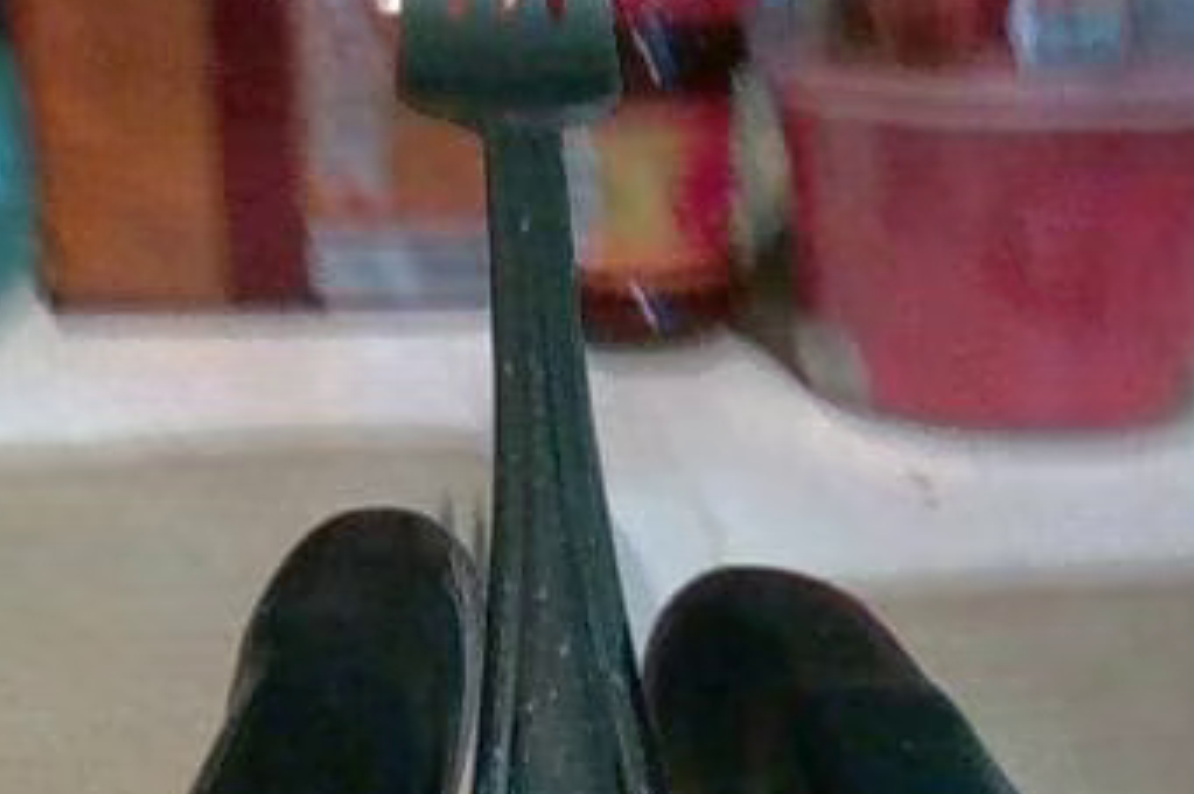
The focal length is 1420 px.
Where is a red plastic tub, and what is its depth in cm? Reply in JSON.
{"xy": [1027, 246], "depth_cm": 30.6}
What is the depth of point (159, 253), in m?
0.440
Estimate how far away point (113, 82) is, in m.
0.417
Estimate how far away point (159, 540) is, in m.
0.293
